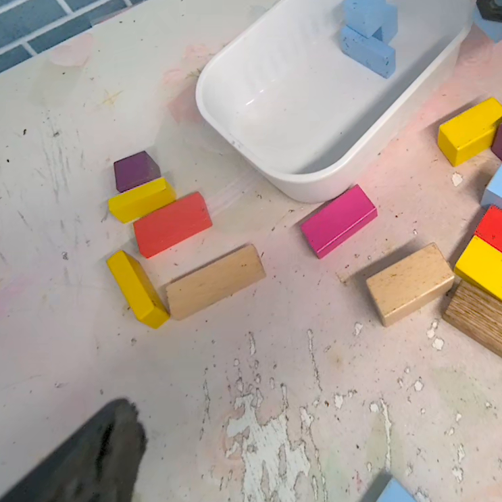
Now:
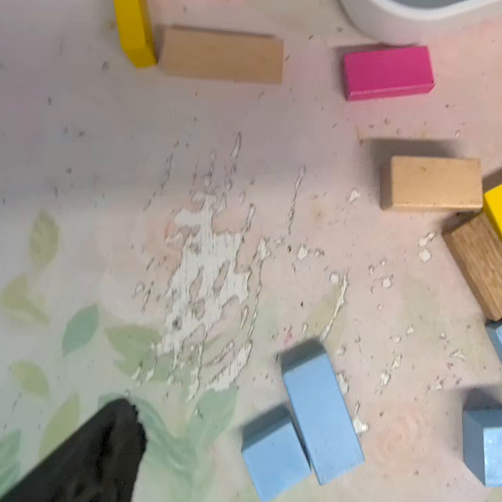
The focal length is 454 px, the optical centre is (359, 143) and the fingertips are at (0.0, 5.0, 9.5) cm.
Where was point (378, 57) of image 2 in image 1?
[327, 212]
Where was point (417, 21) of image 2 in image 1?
[338, 172]
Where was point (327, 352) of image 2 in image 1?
[397, 478]
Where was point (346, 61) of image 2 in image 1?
[305, 229]
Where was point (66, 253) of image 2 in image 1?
out of view
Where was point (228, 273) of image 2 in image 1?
[287, 454]
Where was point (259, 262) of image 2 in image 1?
[307, 430]
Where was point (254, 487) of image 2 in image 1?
out of view
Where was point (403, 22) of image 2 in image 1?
[329, 179]
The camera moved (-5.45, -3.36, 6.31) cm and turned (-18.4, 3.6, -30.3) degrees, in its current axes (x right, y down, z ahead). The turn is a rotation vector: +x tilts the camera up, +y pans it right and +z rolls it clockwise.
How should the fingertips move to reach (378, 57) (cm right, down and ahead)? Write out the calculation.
In image 1: (327, 212)
Lens distortion: small
With the camera's turn undone = (327, 212) rotated by (18.4, -3.6, 30.3) degrees = (306, 38)
Shift in x = 306 - 378 = -72 px
Pixels from centre = 306 - 359 = -53 px
Depth = (focal length * move right - pixels from centre * move ahead) / shift = (454 * (-5.45) - (-53) * 6.31) / (-72) = (-2474.3 - (-334.43)) / (-72) = -2139.87 / (-72) = 29.7 cm
Right of the camera ~ 1.3 cm
Down from the camera ~ -5.3 cm
From the fingertips = (right, down, depth) - fingertips = (1.3, -5.3, 29.7) - (0.0, 5.0, 9.5) = (1.3, -10.3, 20.2) cm
Between the fingers? no
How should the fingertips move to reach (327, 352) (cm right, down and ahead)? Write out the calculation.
In image 1: (397, 478)
Lens distortion: small
With the camera's turn undone = (397, 478) rotated by (18.4, -3.6, 30.3) degrees = (251, 269)
Shift in y = 269 - 352 = -83 px
Pixels from centre = 269 - 143 = 126 px
Depth = (focal length * move down - pixels from centre * move ahead) / shift = (454 * (-3.36) - 126 * 6.31) / (-83) = (-1525.44 - 795.06) / (-83) = -2320.5 / (-83) = 28.0 cm
Right of the camera ~ -1.9 cm
Down from the camera ~ 12.0 cm
From the fingertips = (right, down, depth) - fingertips = (-1.9, 12.0, 28.0) - (0.0, 5.0, 9.5) = (-1.9, 7.0, 18.5) cm
Between the fingers? no
